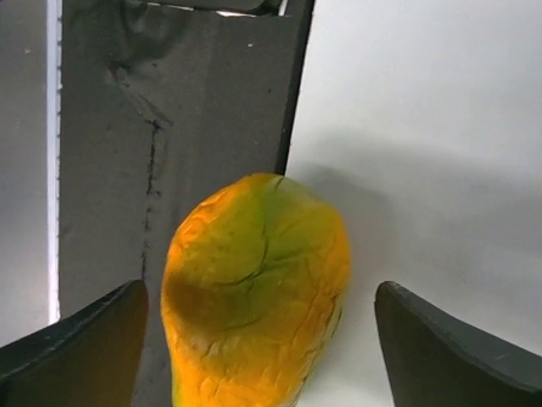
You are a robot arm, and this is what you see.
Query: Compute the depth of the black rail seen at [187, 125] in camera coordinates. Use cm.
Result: It's about 20 centimetres away.
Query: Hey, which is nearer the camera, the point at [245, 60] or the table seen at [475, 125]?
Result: It looks like the table seen at [475, 125] is nearer.
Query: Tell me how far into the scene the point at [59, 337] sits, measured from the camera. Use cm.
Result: 9 centimetres, roughly.
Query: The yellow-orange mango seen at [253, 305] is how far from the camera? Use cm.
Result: 13 centimetres.
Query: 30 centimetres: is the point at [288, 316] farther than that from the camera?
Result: no
